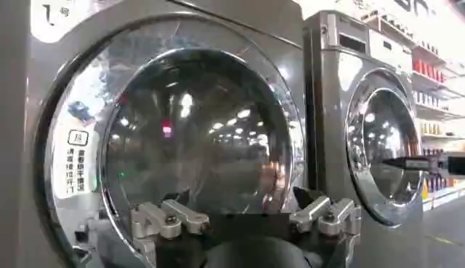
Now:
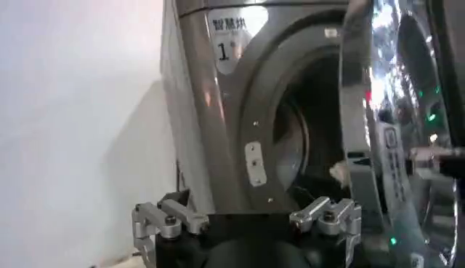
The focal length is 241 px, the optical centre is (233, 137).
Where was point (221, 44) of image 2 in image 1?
[47, 5]
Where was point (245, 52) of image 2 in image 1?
[81, 24]
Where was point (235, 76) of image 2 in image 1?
[58, 49]
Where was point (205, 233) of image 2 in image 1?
on the gripper
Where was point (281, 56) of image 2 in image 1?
[132, 44]
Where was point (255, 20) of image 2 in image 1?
out of view
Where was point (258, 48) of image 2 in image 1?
[101, 26]
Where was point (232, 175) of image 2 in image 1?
[22, 166]
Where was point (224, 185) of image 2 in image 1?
[7, 176]
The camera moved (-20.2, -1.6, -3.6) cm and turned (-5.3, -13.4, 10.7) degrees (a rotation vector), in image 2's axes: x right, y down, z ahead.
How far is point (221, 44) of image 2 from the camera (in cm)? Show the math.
In image 1: (47, 5)
Lens distortion: small
Without the rotation = (47, 5) rotated by (5.3, 13.4, -10.7) degrees = (98, 26)
Shift in x = 98 - 221 = -123 px
Pixels from centre = 98 - 233 = -135 px
Depth = (focal length × move right - pixels from centre × move ahead) / shift = (241 × (-20.2) - (-135) × (-3.6)) / (-123) = (-4868.2 - 486) / (-123) = -5354.2 / (-123) = 43.5 cm
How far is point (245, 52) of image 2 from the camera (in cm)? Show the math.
In image 1: (81, 24)
Lens distortion: small
Without the rotation = (81, 24) rotated by (5.3, 13.4, -10.7) degrees = (128, 34)
Shift in x = 128 - 245 = -117 px
Pixels from centre = 128 - 233 = -105 px
Depth = (focal length × move right - pixels from centre × move ahead) / shift = (241 × (-20.2) - (-105) × (-3.6)) / (-117) = (-4868.2 - 378) / (-117) = -5246.2 / (-117) = 44.8 cm
